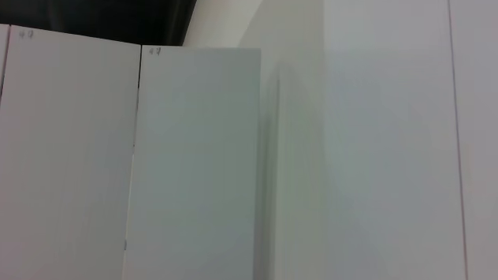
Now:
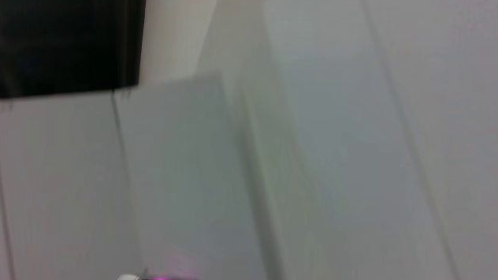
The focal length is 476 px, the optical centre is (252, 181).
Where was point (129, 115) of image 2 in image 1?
[154, 73]
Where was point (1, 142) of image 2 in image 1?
[13, 69]
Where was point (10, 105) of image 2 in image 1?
[31, 32]
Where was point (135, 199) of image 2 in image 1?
[138, 165]
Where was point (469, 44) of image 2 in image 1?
out of view
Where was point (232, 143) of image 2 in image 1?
[257, 130]
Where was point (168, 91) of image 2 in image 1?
[201, 57]
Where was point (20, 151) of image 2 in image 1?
[29, 84]
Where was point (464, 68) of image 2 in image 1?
out of view
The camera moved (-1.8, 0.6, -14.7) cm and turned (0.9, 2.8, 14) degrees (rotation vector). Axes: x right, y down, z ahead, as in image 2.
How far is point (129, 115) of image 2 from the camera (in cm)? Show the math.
Match in image 1: (154, 73)
Lens distortion: small
Without the rotation = (154, 73) rotated by (-0.9, -2.8, -14) degrees = (107, 109)
Shift in x = 107 - 129 = -22 px
Pixels from centre = 107 - 252 = -145 px
Depth = (focal length * move right - pixels from centre * move ahead) / shift = (476 * (-1.8) - (-145) * (-14.7)) / (-22) = (-856.8 - 2131.5) / (-22) = -2988.3 / (-22) = 135.8 cm
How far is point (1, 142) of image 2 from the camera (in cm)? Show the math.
Match in image 1: (13, 69)
Lens distortion: small
Without the rotation = (13, 69) rotated by (-0.9, -2.8, -14) degrees = (-36, 139)
Shift in x = -36 - 1 = -37 px
Pixels from centre = -36 - 252 = -288 px
Depth = (focal length * move right - pixels from centre * move ahead) / shift = (476 * (-1.8) - (-288) * (-14.7)) / (-37) = (-856.8 - 4233.6) / (-37) = -5090.4 / (-37) = 137.6 cm
